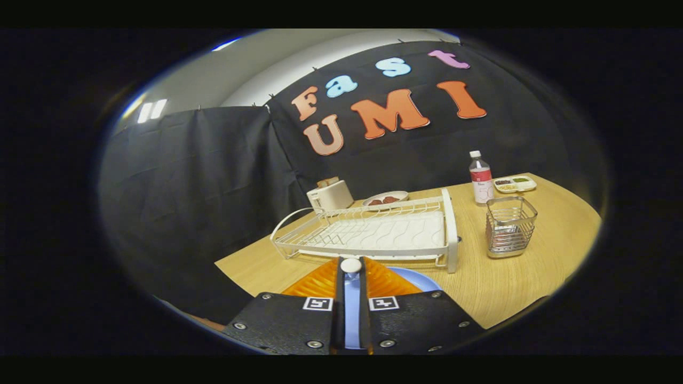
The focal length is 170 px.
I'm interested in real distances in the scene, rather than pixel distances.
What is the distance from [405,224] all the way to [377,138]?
21.77 inches

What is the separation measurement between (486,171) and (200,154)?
4.288ft

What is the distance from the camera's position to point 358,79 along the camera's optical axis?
0.715 m

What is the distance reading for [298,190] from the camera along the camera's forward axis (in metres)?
1.182

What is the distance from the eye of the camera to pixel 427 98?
60.6 cm

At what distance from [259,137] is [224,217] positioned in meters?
0.653

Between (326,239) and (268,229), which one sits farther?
(268,229)

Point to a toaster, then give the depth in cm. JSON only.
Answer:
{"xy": [331, 194], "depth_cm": 73.8}

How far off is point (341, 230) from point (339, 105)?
0.757 metres

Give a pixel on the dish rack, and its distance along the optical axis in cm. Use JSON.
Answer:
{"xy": [373, 234], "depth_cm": 46.9}

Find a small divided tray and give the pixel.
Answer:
(515, 184)

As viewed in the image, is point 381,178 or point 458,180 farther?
point 381,178

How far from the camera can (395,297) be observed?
0.231ft

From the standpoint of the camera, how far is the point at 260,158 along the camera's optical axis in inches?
41.07

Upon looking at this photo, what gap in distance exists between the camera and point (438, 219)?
423 mm

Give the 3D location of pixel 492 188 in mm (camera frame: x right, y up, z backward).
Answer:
(422, 37, -374)

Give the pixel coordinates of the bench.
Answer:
(512, 277)

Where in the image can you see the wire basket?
(510, 226)

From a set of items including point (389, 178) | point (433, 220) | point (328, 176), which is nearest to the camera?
point (433, 220)

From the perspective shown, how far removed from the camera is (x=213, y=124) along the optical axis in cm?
77.8

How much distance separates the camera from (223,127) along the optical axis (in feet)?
2.759

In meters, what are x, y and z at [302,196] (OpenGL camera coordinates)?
(-0.304, 0.020, -1.196)

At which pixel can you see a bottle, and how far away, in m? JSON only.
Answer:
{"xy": [481, 184], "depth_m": 0.377}
